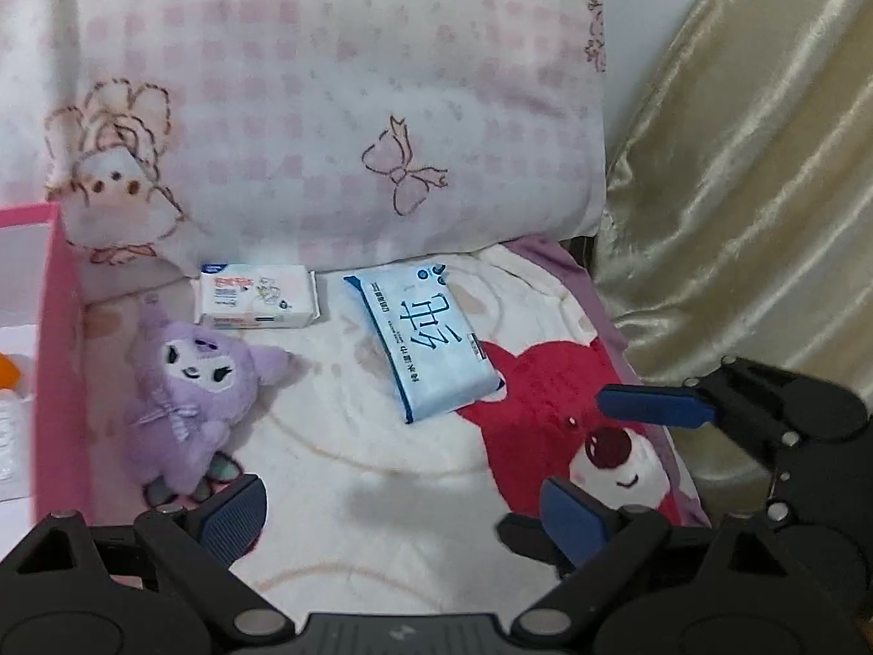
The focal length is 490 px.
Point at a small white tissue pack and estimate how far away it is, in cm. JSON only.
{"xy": [258, 295], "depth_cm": 32.3}
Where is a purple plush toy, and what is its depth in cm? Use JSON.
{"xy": [196, 396], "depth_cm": 25.9}
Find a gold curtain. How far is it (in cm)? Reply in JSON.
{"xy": [772, 181], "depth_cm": 51.2}
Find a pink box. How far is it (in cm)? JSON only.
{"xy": [59, 383], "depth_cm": 19.9}
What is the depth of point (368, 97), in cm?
30.9
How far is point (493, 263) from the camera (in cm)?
45.0
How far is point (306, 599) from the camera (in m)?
0.248
